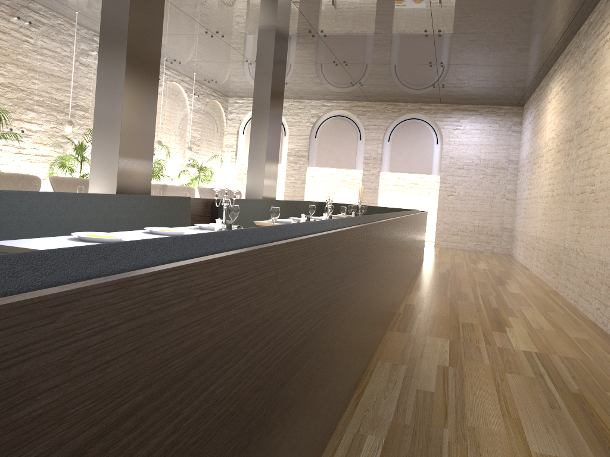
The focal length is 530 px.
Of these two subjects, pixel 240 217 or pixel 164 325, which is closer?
pixel 164 325

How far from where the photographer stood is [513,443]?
2.57 m

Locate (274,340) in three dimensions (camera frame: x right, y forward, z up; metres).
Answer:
(-0.09, 1.50, -0.38)

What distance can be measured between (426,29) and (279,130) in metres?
3.02

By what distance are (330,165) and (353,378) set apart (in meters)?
12.4

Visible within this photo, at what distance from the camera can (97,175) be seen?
511cm

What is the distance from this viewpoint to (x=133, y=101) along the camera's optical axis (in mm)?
5198

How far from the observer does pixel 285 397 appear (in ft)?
5.42

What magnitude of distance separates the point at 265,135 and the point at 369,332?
594cm

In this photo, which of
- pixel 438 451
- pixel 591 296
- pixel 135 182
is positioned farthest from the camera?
pixel 591 296

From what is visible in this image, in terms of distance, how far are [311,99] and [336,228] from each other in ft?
41.8

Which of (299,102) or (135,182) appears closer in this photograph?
(135,182)

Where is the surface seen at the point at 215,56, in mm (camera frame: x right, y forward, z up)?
(-1885, 11097, 3148)

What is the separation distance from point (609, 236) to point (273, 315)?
5115mm

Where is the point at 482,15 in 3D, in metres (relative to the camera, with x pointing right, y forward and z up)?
(2.52, 7.47, 2.71)

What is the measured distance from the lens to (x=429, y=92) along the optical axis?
12916 millimetres

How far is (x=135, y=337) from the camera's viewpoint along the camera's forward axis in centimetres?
81

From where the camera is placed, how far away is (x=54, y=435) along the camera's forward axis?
2.15ft

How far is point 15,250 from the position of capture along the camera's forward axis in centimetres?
257

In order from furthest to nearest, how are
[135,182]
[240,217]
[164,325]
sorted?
[240,217], [135,182], [164,325]

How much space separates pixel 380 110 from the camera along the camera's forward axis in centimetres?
1471

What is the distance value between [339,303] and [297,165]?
1308cm

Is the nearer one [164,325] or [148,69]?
[164,325]
